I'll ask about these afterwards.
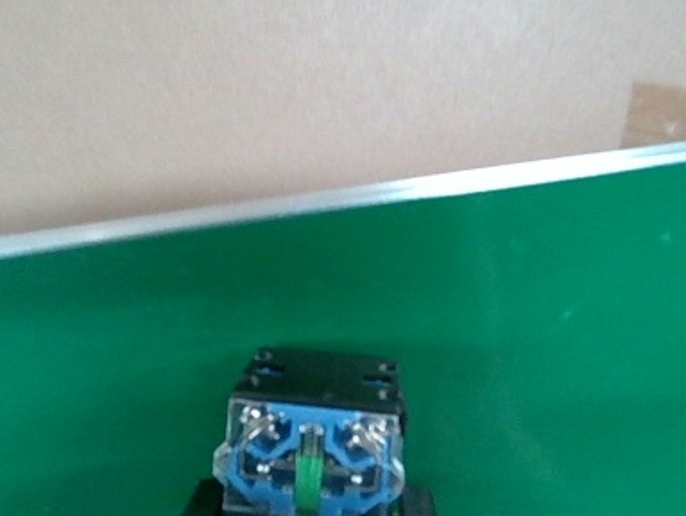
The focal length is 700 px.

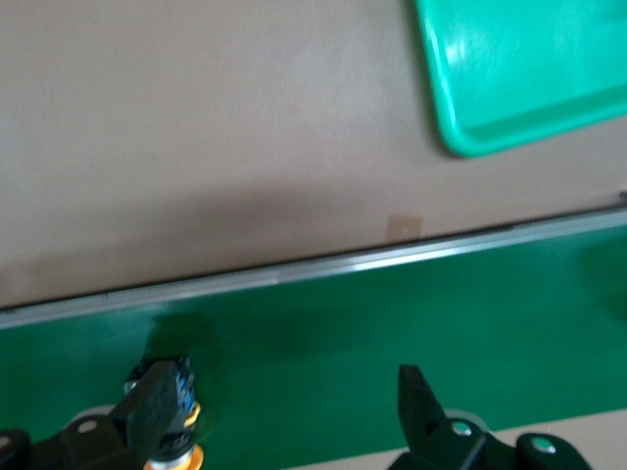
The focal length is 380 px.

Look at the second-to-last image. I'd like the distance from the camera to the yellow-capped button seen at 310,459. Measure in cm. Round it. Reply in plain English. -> It's roughly 14 cm from the lens.
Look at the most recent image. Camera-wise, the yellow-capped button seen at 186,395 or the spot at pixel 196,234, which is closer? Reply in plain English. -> The yellow-capped button seen at 186,395.
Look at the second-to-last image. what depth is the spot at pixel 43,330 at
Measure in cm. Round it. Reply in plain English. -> Somewhere near 16 cm.
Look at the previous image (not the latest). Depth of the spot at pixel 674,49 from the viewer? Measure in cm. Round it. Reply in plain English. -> Roughly 22 cm.
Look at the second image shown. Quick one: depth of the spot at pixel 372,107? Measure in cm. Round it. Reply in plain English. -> Estimated at 29 cm.
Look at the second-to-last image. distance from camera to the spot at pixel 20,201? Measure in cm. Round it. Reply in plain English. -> Estimated at 22 cm.
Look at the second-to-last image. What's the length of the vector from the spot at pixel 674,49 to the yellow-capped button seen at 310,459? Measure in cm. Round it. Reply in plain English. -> Just about 17 cm.
